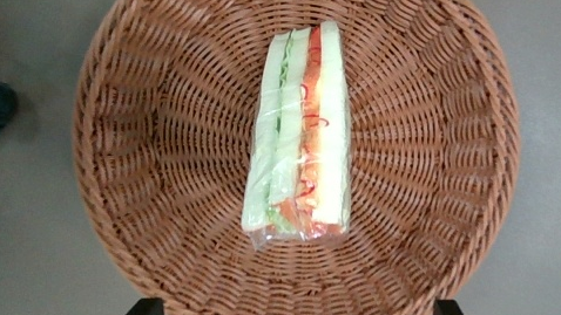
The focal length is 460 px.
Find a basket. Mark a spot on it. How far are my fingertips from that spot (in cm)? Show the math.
Where the fingertips would meet: at (302, 306), depth ≈ 16.3 cm
Basket: at (170, 84), depth ≈ 33.2 cm
Forward = object depth - fingertip depth = 33.2 - 16.3 = 16.9 cm
Right of the fingertips ≈ -10.9 cm
Down from the fingertips ≈ -10.8 cm
Straight-line distance = √(forward² + right² + down²) = √(16.9² + (-10.9)² + (-10.8)²) = 22.8 cm
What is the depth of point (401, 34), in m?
0.329
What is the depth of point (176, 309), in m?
0.315
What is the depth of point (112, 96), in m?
0.301
